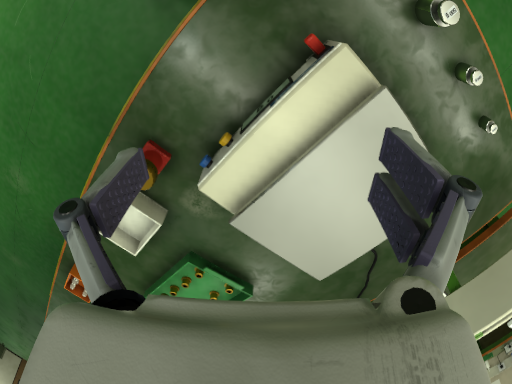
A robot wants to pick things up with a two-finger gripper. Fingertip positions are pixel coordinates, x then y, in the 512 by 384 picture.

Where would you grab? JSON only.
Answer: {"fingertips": [[460, 88], [468, 57]]}

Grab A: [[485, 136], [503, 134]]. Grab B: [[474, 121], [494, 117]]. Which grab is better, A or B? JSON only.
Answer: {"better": "B", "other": "misses"}

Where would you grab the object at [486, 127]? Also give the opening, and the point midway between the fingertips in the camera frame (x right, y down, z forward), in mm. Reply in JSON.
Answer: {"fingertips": [[479, 134], [489, 111]], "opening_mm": 45, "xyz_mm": [392, -118, 322]}

